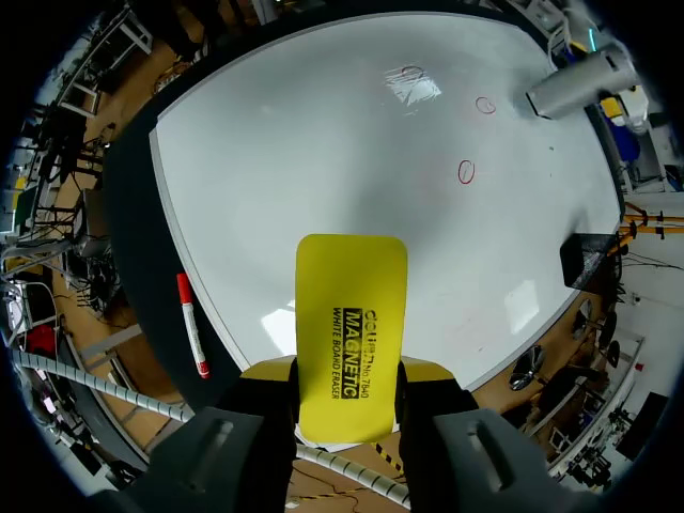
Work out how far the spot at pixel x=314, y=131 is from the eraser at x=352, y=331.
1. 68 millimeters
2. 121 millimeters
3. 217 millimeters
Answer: 3.
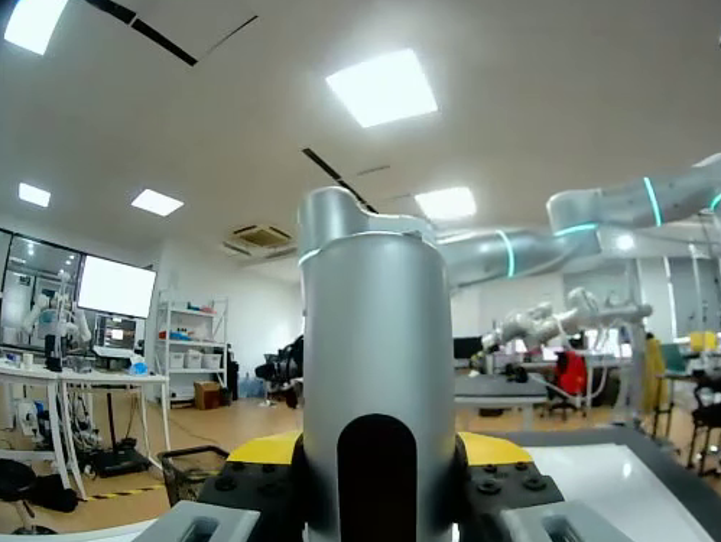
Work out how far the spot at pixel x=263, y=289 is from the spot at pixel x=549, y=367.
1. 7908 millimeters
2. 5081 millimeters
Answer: 2.
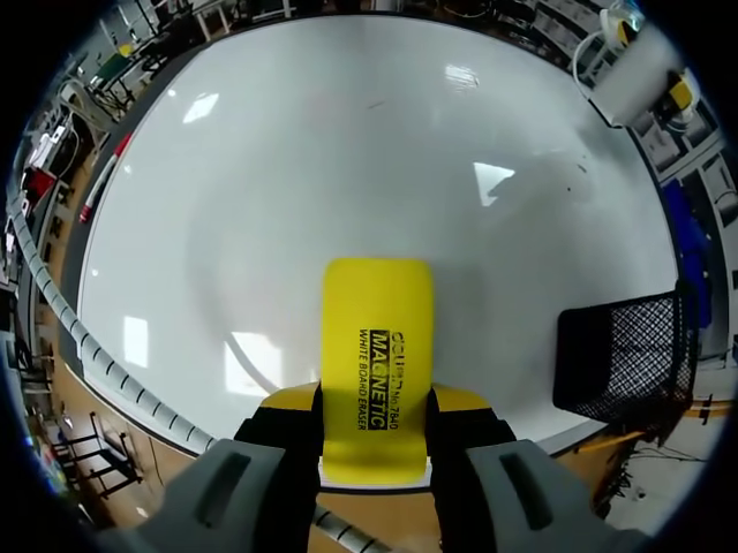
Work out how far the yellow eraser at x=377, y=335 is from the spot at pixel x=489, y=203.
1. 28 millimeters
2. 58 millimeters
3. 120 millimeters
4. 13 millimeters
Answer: 3.
